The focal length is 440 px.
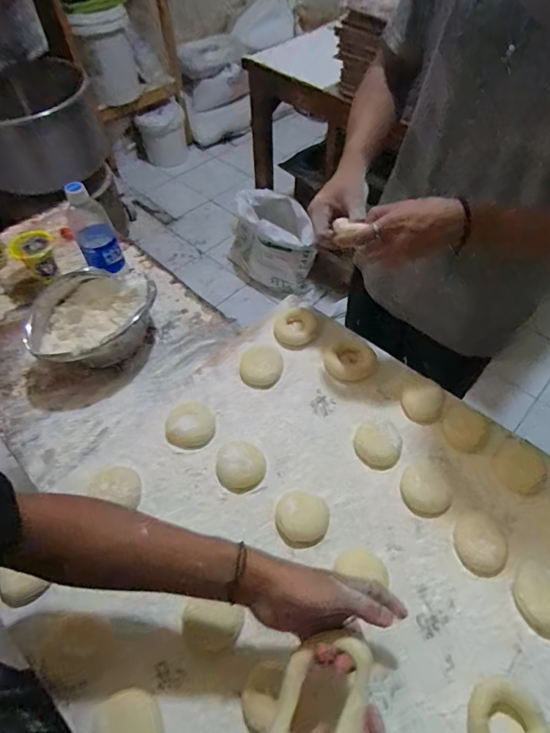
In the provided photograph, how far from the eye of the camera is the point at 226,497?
56.4 cm

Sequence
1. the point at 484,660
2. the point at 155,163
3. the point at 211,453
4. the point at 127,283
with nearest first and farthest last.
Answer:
the point at 484,660
the point at 211,453
the point at 127,283
the point at 155,163

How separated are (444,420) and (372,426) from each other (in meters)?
0.101

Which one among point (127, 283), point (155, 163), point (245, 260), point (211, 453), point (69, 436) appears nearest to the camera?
point (211, 453)

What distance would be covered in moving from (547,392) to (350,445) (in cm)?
132.4

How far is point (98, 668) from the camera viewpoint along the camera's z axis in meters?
0.468

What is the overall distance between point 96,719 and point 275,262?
1.573m

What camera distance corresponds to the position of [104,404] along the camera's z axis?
699 millimetres

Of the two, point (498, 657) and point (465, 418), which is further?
point (465, 418)

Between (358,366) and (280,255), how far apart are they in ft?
3.928

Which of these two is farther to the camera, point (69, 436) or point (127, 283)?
point (127, 283)

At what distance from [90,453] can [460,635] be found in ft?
1.692

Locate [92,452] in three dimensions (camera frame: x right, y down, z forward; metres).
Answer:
(-0.259, 0.122, 0.641)

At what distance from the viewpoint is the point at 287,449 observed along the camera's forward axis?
23.64 inches

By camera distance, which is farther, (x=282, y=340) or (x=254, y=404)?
(x=282, y=340)

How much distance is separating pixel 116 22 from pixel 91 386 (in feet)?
7.742

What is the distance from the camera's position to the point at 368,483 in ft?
1.873

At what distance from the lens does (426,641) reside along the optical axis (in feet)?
1.555

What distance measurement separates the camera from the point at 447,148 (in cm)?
68.1

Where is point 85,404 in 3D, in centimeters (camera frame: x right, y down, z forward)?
(-29.7, 5.8, 70.7)

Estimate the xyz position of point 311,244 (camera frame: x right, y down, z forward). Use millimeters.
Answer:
(144, -478, 1704)

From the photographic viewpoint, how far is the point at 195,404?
0.645 m

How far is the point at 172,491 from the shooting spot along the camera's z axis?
0.575 meters
